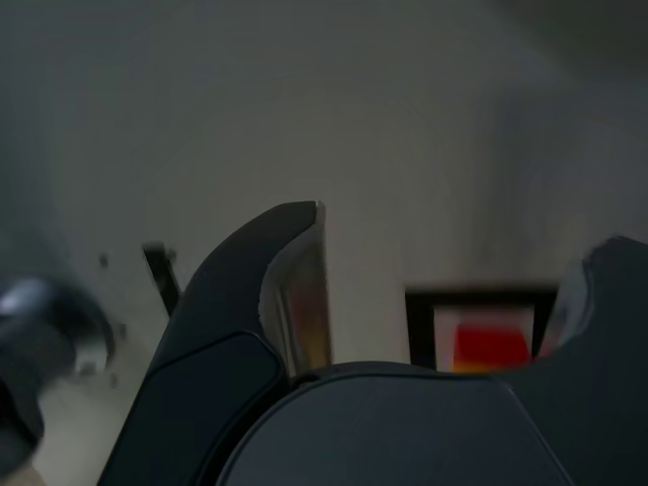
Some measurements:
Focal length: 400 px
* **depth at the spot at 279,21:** 21.0 cm
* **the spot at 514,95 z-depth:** 20.0 cm
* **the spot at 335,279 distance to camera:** 27.1 cm
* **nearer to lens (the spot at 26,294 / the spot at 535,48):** the spot at 535,48
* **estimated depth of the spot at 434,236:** 24.2 cm
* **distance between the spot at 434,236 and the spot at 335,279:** 7.2 cm
